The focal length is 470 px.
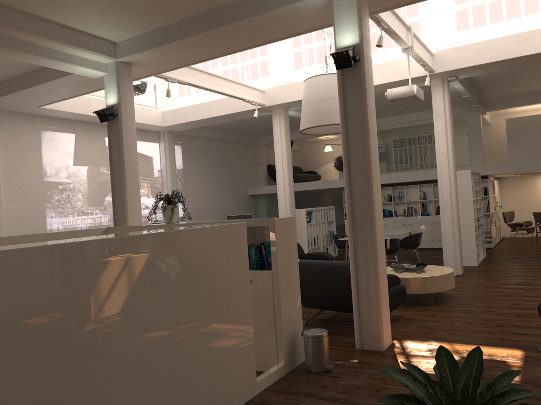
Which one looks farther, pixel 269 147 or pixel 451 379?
pixel 269 147

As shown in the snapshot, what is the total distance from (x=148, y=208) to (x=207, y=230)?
12.1 meters

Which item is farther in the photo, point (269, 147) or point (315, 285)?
point (269, 147)

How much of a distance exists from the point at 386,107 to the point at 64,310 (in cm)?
1532

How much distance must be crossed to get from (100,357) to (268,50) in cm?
1295

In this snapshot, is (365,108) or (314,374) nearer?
(314,374)

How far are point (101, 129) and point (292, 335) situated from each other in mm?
11101

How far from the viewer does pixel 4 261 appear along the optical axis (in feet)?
9.51

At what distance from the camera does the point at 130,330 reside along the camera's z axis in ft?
12.2

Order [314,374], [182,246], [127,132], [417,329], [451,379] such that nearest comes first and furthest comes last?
1. [451,379]
2. [182,246]
3. [314,374]
4. [417,329]
5. [127,132]

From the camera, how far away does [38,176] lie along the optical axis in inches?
504

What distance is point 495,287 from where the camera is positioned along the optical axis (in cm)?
999

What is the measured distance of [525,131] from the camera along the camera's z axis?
55.8 feet

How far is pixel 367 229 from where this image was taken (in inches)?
251

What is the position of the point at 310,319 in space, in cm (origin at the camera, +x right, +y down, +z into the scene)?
(69, 204, 813)

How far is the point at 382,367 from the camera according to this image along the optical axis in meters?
5.75

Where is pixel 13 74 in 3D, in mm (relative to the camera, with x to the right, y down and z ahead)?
(-5604, -2805, 10215)

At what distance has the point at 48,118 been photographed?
13.2 m

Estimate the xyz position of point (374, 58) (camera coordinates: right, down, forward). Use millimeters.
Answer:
(2915, -4022, 13089)

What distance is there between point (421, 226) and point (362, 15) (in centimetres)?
1290

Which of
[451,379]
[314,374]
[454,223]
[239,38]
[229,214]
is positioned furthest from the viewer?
[229,214]

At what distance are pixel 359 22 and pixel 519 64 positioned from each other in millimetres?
6634

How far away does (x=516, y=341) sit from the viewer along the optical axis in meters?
6.38
